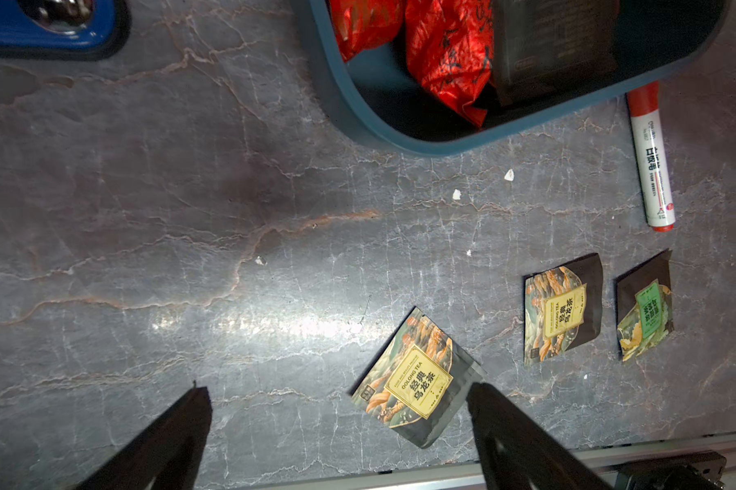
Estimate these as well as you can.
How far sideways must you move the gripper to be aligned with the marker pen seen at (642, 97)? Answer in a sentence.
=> Compared with the fingertips, the marker pen seen at (642, 97) sits off to the side by 9.5 in to the right.
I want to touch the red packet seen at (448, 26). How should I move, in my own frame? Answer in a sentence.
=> The hand-frame displacement from the fingertips to the red packet seen at (448, 26) is 2.0 in to the right, 4.5 in up and 3.9 in forward.
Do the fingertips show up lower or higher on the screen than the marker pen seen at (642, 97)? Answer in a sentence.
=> The fingertips are lower in the photo.
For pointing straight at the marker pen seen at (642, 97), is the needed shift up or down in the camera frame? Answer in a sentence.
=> For the jaws to point directly at the marker pen seen at (642, 97), the camera frame direction is up.
